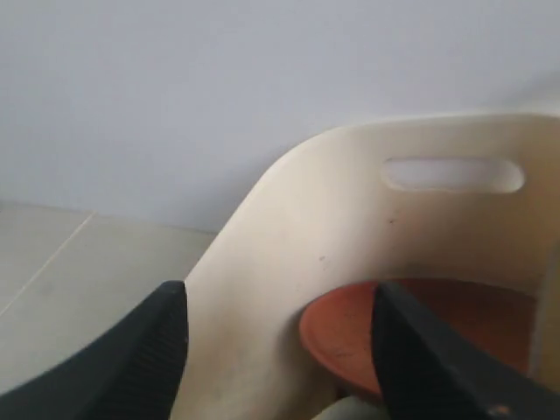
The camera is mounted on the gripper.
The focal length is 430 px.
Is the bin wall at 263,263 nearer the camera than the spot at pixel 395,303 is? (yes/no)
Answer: No
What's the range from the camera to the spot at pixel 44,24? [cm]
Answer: About 32 cm
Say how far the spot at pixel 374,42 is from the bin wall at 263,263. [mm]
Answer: About 136 mm
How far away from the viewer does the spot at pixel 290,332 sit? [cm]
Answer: About 27 cm
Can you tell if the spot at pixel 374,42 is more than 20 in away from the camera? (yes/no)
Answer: No
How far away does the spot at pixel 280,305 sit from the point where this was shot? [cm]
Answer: About 27 cm
